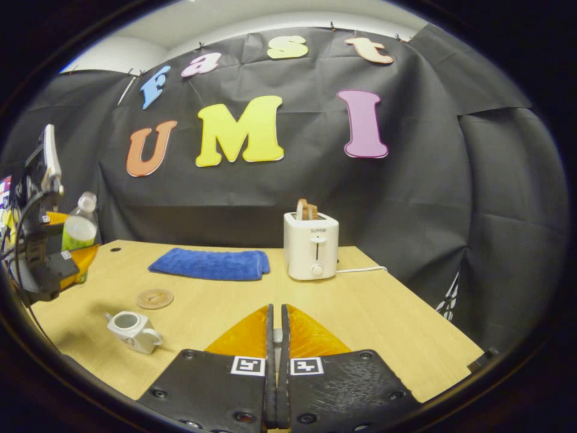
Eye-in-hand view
closest to cam between the folded blue towel at (210, 265) and the white toaster at (311, 245)?

the white toaster

Ranking the spot at (210, 165) and the light wooden table at (375, 319) by distance from the camera, which comes out farther?

the spot at (210, 165)

Note to self: check how much farther the black cloth wall at (435, 198) is from the camera than the spot at (390, 304).

about 220 mm

